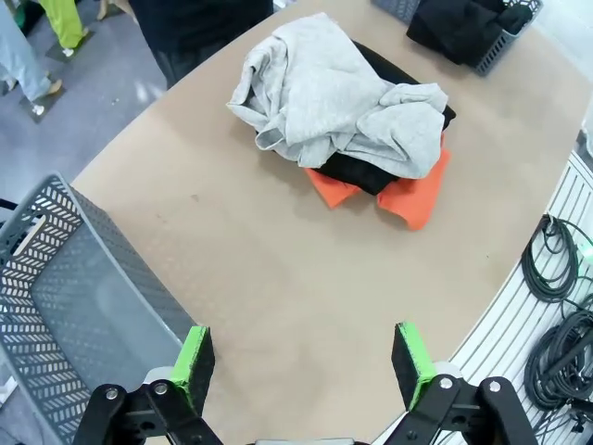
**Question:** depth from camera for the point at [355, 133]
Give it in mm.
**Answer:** 365 millimetres.

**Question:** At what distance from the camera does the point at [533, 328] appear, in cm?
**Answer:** 53.0 centimetres.

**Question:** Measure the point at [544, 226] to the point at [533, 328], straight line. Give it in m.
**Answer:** 0.212 metres.

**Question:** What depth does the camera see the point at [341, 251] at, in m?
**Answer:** 0.434 metres.

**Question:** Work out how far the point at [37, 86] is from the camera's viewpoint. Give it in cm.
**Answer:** 140.4 centimetres.

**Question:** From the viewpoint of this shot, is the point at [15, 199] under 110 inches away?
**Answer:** Yep.

